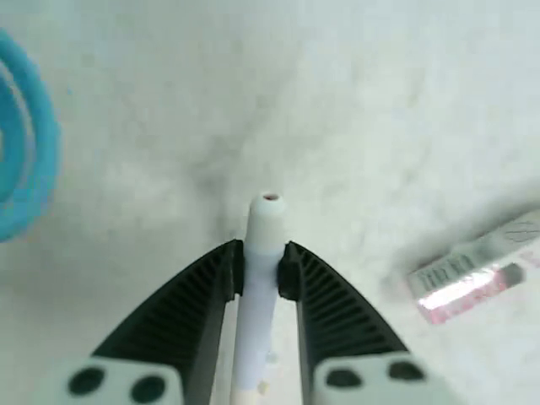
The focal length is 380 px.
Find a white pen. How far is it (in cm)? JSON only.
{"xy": [255, 321], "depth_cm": 14.2}
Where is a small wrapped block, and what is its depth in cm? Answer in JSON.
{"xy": [467, 274], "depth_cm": 14.9}
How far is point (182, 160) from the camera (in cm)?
14.7
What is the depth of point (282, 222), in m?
0.126
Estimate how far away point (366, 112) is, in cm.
13.9
